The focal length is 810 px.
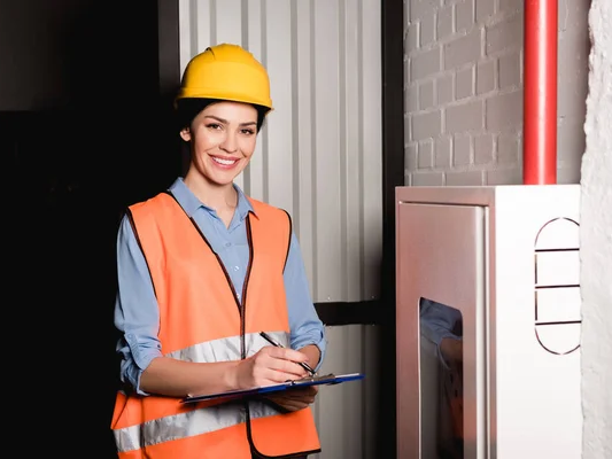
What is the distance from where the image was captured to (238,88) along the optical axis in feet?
5.95

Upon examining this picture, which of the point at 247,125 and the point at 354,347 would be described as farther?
the point at 354,347

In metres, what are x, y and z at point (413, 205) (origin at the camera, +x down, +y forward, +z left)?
(-0.05, 1.89, -0.25)

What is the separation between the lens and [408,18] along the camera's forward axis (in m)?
2.69

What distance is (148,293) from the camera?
1726 millimetres

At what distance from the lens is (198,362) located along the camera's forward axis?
174 centimetres

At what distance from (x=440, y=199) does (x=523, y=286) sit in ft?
1.06

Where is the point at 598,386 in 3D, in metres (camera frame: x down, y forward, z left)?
(0.29, 1.52, -0.55)

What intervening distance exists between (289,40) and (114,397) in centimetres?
211

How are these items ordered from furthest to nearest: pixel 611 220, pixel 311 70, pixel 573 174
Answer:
pixel 311 70
pixel 573 174
pixel 611 220

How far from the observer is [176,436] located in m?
1.74

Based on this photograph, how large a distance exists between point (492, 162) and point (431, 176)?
0.39 m

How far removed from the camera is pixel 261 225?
1926mm

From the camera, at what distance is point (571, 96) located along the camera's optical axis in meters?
1.82

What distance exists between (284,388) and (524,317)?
0.47 meters

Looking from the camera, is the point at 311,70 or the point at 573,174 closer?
the point at 573,174

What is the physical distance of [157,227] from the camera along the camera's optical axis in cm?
177

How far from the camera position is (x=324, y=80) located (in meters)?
2.69

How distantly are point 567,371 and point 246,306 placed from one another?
69 cm

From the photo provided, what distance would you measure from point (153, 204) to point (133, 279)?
0.59 ft

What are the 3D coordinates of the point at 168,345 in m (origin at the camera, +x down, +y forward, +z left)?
(0.25, 1.76, 0.30)

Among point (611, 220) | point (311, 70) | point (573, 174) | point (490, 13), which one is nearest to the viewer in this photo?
point (611, 220)

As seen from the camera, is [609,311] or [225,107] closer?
[609,311]
